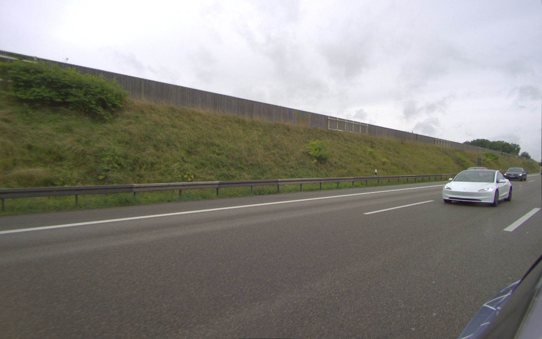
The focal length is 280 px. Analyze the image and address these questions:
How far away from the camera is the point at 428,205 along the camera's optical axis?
10853 mm

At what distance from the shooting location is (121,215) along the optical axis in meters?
8.42

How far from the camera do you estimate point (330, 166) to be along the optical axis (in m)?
27.4

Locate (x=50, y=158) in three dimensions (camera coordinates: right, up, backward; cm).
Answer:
(-1060, 37, -1370)

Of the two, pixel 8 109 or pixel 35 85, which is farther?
pixel 35 85

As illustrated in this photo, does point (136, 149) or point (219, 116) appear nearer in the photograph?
point (136, 149)

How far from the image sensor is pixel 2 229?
6568mm

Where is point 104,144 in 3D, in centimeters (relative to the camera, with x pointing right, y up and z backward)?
(-874, 114, -1505)

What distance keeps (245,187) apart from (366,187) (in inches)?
386

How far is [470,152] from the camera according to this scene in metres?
74.8

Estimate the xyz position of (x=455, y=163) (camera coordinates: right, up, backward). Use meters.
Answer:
(35.50, 0.40, -52.79)

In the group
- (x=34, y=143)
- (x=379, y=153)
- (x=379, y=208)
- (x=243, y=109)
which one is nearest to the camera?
(x=379, y=208)

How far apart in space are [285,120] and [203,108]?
1102 cm

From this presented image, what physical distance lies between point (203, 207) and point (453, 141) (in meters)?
83.4

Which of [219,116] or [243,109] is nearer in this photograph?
[219,116]

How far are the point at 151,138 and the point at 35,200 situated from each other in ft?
29.5

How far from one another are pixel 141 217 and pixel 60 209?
409cm

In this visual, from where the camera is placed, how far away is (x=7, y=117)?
1449cm

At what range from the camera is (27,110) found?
15.5 m

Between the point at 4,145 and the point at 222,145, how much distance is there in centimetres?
1213

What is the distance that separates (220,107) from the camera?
2813 centimetres

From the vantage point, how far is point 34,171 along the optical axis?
12093 mm

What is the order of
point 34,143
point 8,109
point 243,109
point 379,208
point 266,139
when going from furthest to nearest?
1. point 243,109
2. point 266,139
3. point 8,109
4. point 34,143
5. point 379,208
